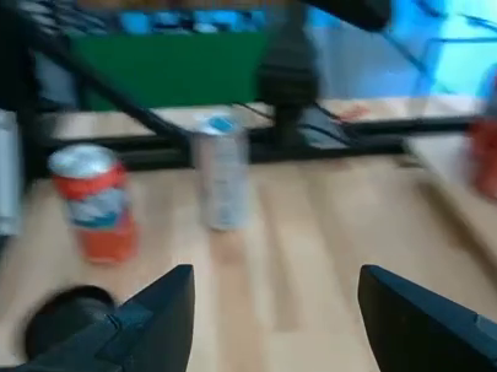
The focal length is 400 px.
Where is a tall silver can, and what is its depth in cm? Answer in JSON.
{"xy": [220, 139], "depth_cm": 40.2}
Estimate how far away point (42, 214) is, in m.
0.504
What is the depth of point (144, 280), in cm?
42.7
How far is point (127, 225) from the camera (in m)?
0.421
